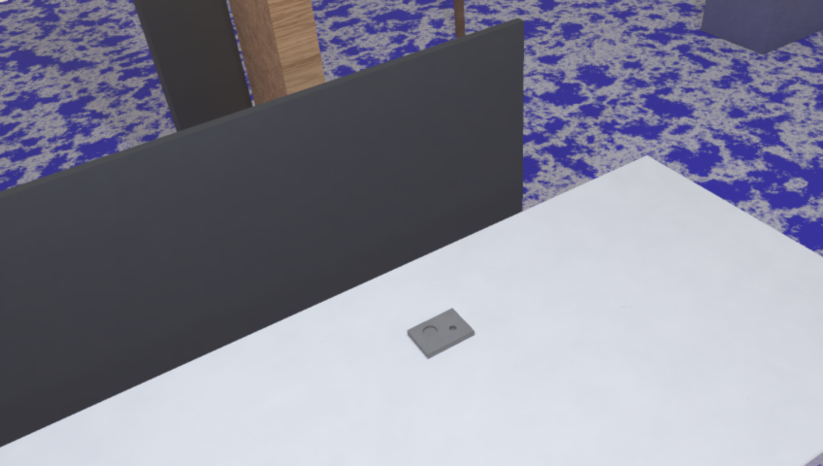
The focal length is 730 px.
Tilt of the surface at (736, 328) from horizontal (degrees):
0 deg
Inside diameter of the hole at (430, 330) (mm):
19 millimeters
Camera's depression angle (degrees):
38 deg
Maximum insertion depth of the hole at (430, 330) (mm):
4 millimeters
